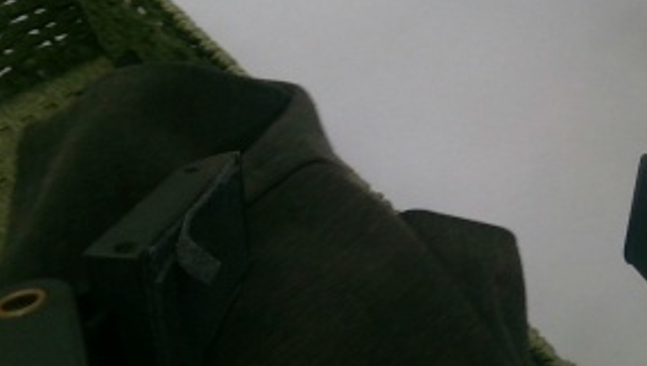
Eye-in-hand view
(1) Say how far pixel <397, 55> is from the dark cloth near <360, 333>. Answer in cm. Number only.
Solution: 29.9
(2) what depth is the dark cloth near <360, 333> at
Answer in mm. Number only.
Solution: 105
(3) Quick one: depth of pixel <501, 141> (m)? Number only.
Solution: 0.340
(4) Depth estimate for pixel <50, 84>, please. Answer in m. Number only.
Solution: 0.317
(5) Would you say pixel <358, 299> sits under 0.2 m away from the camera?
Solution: Yes.
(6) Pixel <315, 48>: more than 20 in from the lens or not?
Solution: No.
